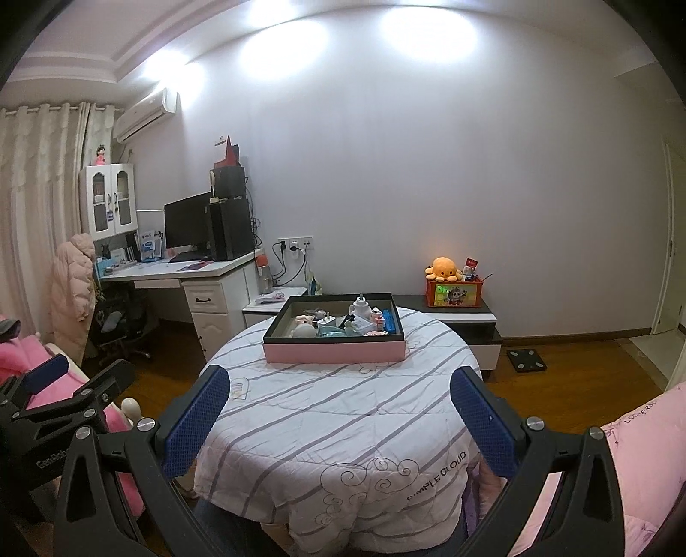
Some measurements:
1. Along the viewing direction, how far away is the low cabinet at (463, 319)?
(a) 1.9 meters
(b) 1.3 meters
(b)
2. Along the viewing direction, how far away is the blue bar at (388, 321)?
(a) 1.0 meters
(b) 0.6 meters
(b)
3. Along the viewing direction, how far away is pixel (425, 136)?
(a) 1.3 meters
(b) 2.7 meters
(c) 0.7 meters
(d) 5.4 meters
(a)
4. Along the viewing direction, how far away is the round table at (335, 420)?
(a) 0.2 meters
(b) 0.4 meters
(b)
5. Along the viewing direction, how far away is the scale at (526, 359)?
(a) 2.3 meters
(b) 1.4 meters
(b)
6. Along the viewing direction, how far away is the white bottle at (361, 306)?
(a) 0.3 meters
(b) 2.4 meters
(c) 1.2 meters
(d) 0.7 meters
(d)
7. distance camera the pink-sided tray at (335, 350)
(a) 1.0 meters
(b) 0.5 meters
(b)
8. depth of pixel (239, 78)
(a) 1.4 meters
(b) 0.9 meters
(a)
